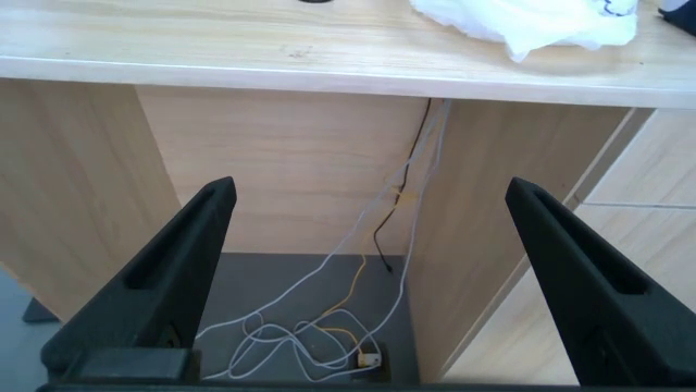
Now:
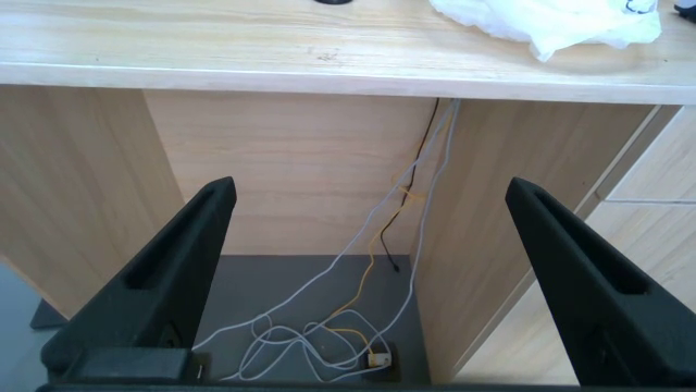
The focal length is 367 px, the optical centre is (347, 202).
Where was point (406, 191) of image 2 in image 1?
[398, 191]
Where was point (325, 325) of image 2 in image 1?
[316, 324]
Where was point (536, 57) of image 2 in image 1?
[510, 57]
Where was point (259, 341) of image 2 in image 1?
[249, 339]
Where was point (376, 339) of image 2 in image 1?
[367, 339]
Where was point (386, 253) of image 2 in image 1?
[379, 253]
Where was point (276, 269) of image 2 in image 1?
[269, 267]
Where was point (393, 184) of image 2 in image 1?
[385, 184]
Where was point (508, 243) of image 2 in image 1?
[493, 244]
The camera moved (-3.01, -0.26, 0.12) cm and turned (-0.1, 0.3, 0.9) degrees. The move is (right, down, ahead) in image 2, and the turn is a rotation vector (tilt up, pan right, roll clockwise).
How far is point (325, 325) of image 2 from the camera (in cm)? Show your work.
In image 1: (316, 324)
Lens distortion: small
Corrected for the turn = (316, 324) rotated by (0.1, -0.3, -0.9) degrees = (316, 324)
Parallax in x = 316 - 325 = -9 px, too small to triangulate
Depth by eye ~ 120.7 cm
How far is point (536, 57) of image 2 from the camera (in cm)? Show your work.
In image 1: (510, 57)
Lens distortion: small
Corrected for the turn = (510, 57) rotated by (0.1, -0.3, -0.9) degrees = (506, 54)
Parallax in x = 506 - 536 = -30 px
Pixels from centre = 506 - 347 = 159 px
Depth = (focal length * move right - pixels from centre * move ahead) / parallax = (367 * (-3.01) - 159 * 0.12) / (-30) = (-1104.67 - 19.08) / (-30) = -1123.75 / (-30) = 37.5 cm
